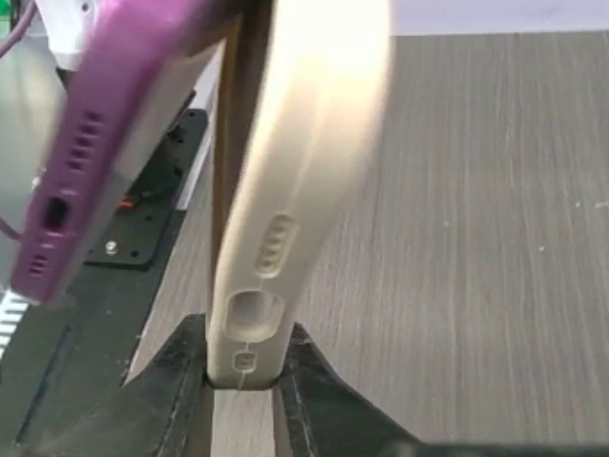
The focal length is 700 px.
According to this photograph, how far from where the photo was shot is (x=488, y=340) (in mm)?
479

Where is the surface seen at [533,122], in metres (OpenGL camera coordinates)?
(0.199, 0.092, -0.627)

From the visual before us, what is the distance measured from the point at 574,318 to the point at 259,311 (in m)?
0.43

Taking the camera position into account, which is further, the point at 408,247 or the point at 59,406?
the point at 408,247

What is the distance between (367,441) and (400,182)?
20.52 inches

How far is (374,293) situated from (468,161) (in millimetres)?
161

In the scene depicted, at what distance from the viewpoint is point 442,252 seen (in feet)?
1.76

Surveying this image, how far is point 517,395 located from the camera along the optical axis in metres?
0.45

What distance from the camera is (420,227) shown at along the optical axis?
557 mm

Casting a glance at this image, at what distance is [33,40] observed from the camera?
83.5 centimetres

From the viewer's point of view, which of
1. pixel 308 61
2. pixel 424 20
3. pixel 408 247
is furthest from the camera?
pixel 424 20

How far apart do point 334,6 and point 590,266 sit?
49.3cm

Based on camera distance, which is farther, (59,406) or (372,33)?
(59,406)

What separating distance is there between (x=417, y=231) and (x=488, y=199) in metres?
0.07

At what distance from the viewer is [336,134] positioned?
0.07 m

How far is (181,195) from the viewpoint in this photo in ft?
2.01

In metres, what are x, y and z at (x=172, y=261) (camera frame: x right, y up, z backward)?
(-0.107, -0.027, -0.561)

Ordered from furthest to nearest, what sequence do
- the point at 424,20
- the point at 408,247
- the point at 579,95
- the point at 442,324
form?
the point at 424,20 > the point at 579,95 > the point at 408,247 > the point at 442,324

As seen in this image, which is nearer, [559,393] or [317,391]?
[317,391]

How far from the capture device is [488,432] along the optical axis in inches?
17.20

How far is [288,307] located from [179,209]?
0.52 metres

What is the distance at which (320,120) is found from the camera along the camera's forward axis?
0.226 ft

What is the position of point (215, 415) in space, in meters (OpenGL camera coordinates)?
(-0.060, -0.124, -0.460)
